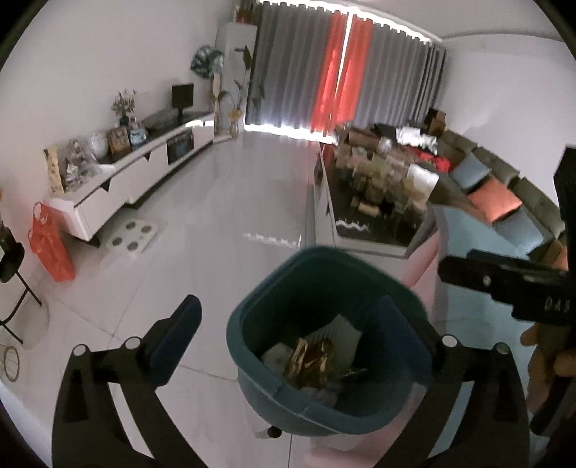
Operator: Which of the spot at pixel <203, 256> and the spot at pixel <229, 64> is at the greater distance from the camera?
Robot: spot at pixel <229, 64>
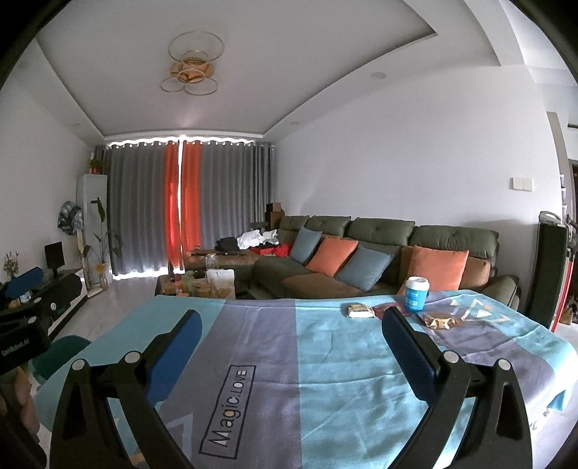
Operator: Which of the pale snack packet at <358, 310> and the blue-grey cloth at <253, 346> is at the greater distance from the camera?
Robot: pale snack packet
